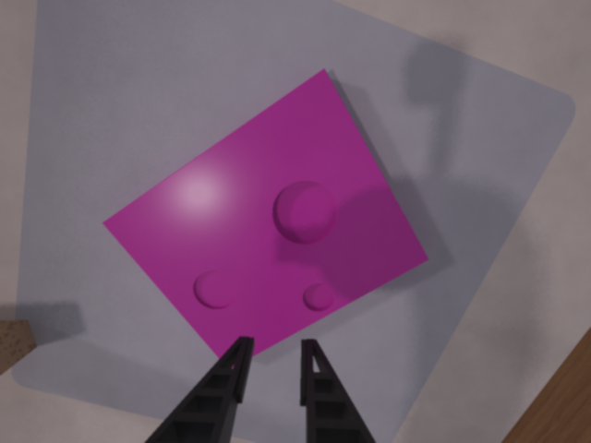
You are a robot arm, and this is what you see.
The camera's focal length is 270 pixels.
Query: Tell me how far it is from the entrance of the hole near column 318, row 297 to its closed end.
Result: 0.5 cm
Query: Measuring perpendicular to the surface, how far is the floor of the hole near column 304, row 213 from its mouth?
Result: 0.8 cm
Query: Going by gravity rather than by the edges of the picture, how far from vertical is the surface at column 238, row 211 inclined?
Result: 90 deg
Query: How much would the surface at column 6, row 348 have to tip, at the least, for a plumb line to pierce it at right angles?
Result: 90 deg
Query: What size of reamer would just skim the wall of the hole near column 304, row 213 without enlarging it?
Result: 4.7 cm
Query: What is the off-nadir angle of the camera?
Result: 15 deg
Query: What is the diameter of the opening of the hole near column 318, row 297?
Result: 2.5 cm
